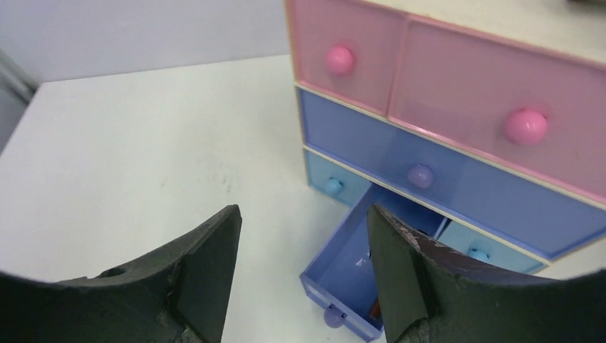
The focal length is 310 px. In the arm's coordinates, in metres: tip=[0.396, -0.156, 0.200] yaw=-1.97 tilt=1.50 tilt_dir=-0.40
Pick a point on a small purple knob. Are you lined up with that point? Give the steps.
Small purple knob: at (333, 314)
Where the gripper would land if lowered vertically: (315, 284)
Gap right in the image: about 0.014 m
Gap up in the image: about -0.019 m
Image right, in the arm's axes = (cos(yaw), sin(yaw)) = (cos(-1.97), sin(-1.97)) = (-0.389, -0.921)
Image up, in the arm's axes = (-sin(yaw), cos(yaw)) = (0.921, -0.389)
Move = gap right * image right + gap up * image up = 0.014 * (-0.389, -0.921) + (-0.019) * (0.921, -0.389) = (-0.023, -0.006) m
Target = tip + move = (0.396, -0.156) + (-0.023, -0.006) = (0.373, -0.162) m
Distance to move = sqrt((-0.023)^2 + (-0.006)^2) = 0.024 m
Lined up (within 0.02 m)? 0.024 >= 0.02, so no
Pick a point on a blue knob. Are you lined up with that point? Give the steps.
Blue knob: at (333, 187)
Where the gripper would land if lowered vertically: (315, 284)
Gap right in the image: about 0.020 m
Gap up in the image: about 0.106 m
Image right, in the arm's axes = (cos(yaw), sin(yaw)) = (cos(-1.97), sin(-1.97)) = (-0.389, -0.921)
Image up, in the arm's axes = (-sin(yaw), cos(yaw)) = (0.921, -0.389)
Move = gap right * image right + gap up * image up = 0.020 * (-0.389, -0.921) + 0.106 * (0.921, -0.389) = (0.090, -0.060) m
Target = tip + move = (0.396, -0.156) + (0.090, -0.060) = (0.486, -0.216) m
Distance to move = sqrt(0.090^2 + (-0.060)^2) = 0.108 m
Lined up (within 0.02 m)? 0.108 >= 0.02, so no
